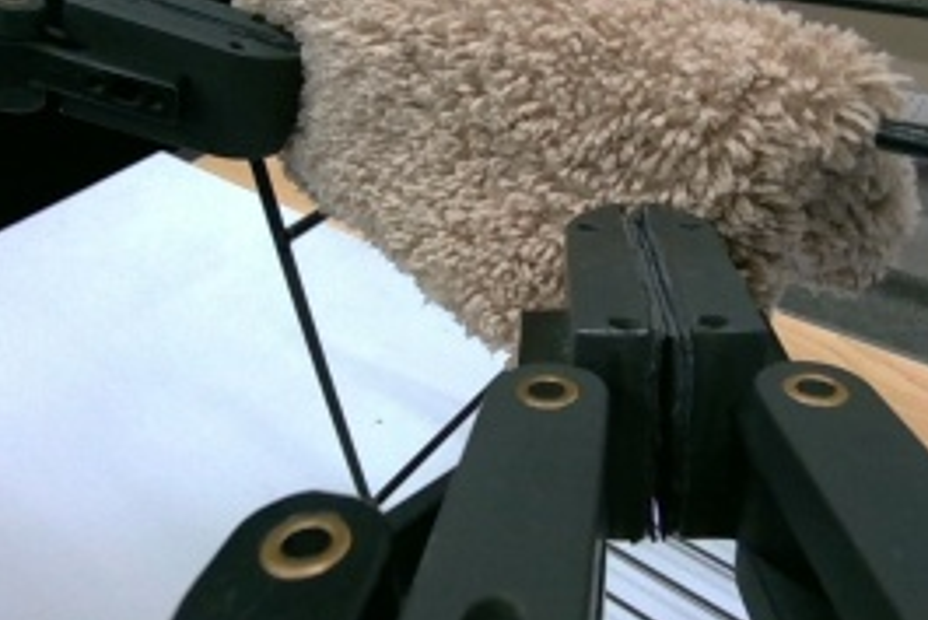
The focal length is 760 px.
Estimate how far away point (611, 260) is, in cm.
9.1
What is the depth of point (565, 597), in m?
0.046
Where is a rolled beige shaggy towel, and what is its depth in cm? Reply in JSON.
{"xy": [562, 96], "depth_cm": 12.4}
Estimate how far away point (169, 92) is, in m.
0.142
